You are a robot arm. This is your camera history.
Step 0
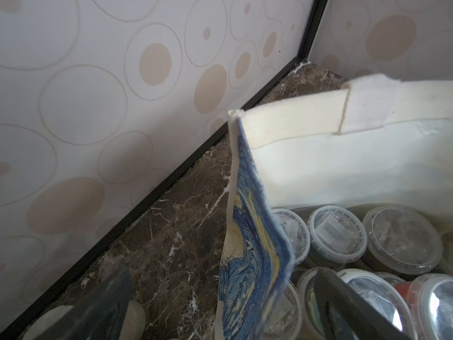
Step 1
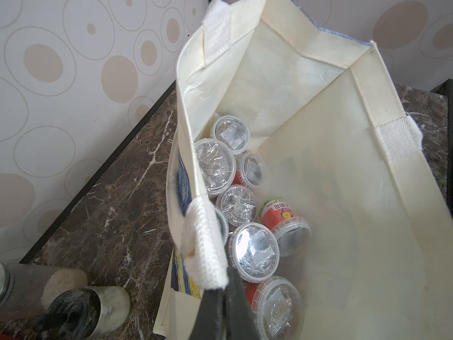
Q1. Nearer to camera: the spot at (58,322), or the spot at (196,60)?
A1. the spot at (196,60)

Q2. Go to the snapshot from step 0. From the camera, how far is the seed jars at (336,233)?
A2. 24.3 centimetres

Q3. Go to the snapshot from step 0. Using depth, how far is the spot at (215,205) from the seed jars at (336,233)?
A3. 22.6 centimetres

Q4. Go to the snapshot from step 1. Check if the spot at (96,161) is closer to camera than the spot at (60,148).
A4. nope

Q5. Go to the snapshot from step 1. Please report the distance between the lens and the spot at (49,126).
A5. 37.1 centimetres

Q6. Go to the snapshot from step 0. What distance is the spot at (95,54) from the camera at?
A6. 22.0 centimetres

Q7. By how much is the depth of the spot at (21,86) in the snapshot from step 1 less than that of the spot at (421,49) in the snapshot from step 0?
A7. 17.7 centimetres

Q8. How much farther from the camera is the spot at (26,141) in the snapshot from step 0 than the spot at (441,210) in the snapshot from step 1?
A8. 5.0 centimetres

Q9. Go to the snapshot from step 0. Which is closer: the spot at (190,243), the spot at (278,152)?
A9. the spot at (278,152)

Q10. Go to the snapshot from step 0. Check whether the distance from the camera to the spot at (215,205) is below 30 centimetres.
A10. nope

